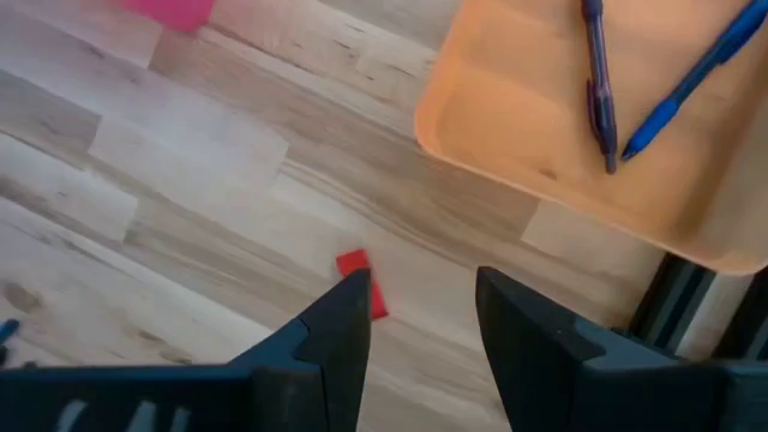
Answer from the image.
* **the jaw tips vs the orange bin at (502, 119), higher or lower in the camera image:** Lower
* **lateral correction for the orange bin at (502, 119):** Right 0.06 m
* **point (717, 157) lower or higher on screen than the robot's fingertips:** Higher
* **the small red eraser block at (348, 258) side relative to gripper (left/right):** Left
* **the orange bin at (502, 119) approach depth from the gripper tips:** 0.17 m
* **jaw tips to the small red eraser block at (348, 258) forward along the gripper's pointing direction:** 0.14 m
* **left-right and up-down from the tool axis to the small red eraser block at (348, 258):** Left 0.04 m, down 0.06 m
